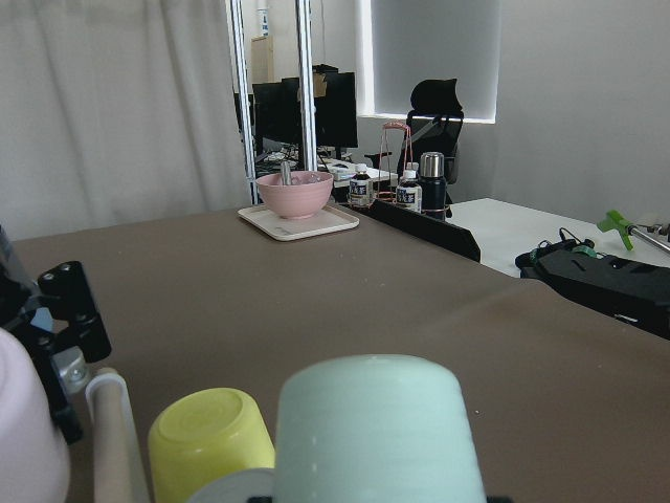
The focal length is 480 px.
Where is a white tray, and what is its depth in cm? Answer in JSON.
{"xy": [329, 219], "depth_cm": 119.7}
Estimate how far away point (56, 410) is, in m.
0.213
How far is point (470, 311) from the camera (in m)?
0.701
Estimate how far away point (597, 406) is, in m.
0.493
